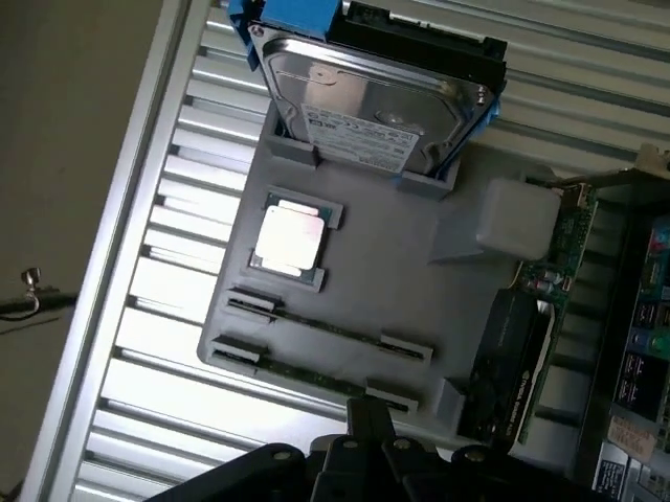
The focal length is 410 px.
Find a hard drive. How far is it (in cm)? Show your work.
Position in the image: (387, 93)
Endpoints: (250, 55), (489, 120)
Span in pixels = √((489 - 250)² + (120 - 55)²) = 248 px
True span ≈ 10.8 cm
Distance from the camera = focal length · true span / span in pixels = 410 · 10.8 / 248 = 17.9 cm
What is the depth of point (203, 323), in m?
0.302
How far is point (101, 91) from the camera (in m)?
1.275
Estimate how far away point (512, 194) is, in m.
0.161
